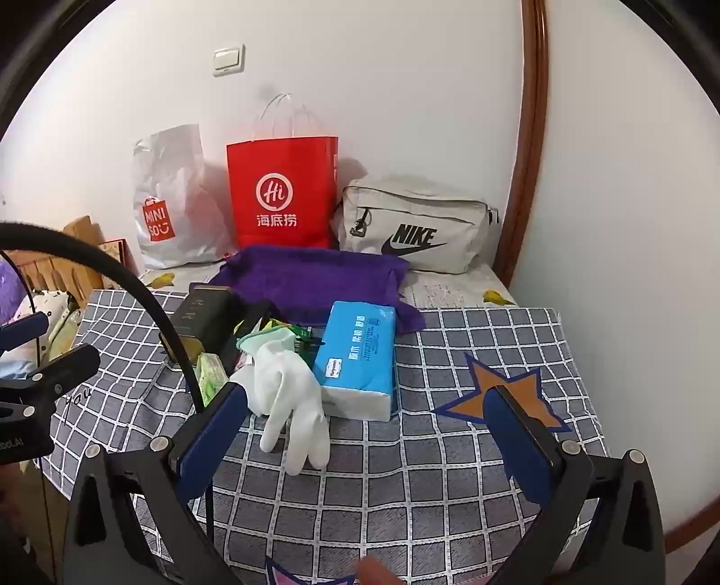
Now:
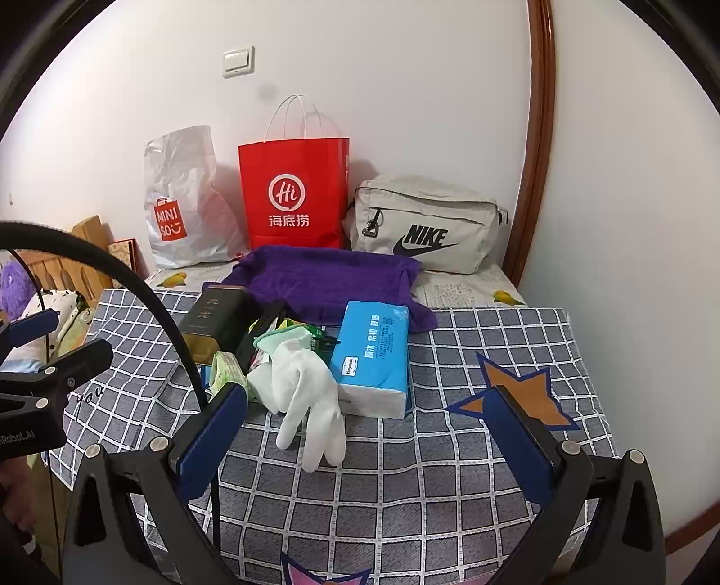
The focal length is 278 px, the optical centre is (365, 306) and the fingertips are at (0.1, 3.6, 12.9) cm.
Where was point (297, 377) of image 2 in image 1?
[279, 380]
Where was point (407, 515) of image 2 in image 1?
[392, 519]
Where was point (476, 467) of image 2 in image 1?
[463, 471]
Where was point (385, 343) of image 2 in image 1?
[370, 344]
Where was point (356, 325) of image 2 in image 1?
[341, 326]
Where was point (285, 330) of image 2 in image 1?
[269, 332]
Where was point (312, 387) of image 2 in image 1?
[294, 389]
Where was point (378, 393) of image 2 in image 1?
[362, 395]
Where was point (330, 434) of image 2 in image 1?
[313, 436]
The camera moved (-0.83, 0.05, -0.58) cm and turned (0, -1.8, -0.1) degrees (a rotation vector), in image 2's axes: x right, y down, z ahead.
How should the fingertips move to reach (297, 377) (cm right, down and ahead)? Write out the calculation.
In image 1: (279, 380)
Lens distortion: small
Without the rotation = (279, 380) rotated by (0, 1.8, 0.1) degrees = (288, 379)
Parallax in x = 288 - 297 = -9 px, too small to triangulate
Depth by eye ≈ 25.4 cm
Right of the camera ≈ -6.5 cm
Down from the camera ≈ 6.9 cm
From the fingertips = (right, down, depth) - fingertips = (-6.5, 6.9, 25.4) - (0.1, 3.6, 12.9) = (-6.6, 3.3, 12.5) cm
Would closing now pinch that exact spot? no
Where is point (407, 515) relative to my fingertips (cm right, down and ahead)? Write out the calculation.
In image 1: (392, 519)
Lens distortion: too large to triangulate
Depth by eye ≈ 20.1 cm
Right of the camera ≈ 3.8 cm
Down from the camera ≈ 19.3 cm
From the fingertips = (right, down, depth) - fingertips = (3.8, 19.3, 20.1) - (0.1, 3.6, 12.9) = (3.7, 15.7, 7.2) cm
Would closing now pinch that exact spot? no
